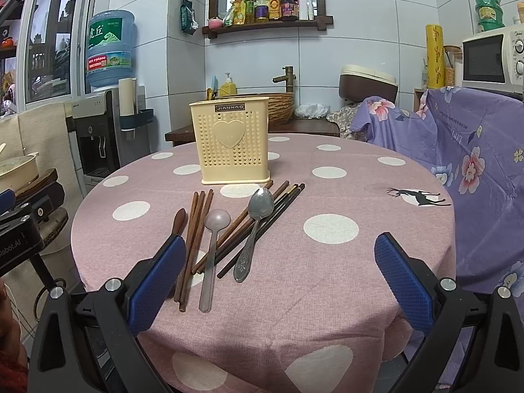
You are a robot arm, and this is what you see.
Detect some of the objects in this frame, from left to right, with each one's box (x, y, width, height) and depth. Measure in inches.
blue water jug: [87, 10, 48, 78]; 29.5 in
wooden chopstick: [174, 191, 31, 111]; 9.2 in
wooden chopstick: [179, 189, 35, 123]; 9.8 in
cream plastic utensil holder: [190, 97, 80, 88]; 15.9 in
wooden chopstick: [192, 180, 97, 94]; 9.5 in
metal spoon: [199, 209, 32, 104]; 11.5 in
black chopstick: [215, 188, 80, 77]; 10.2 in
black chopstick: [217, 183, 88, 96]; 13.8 in
yellow soap bottle: [219, 72, 18, 25]; 50.6 in
brown wicker basket: [226, 92, 68, 33]; 39.0 in
metal spoon: [233, 188, 41, 95]; 12.3 in

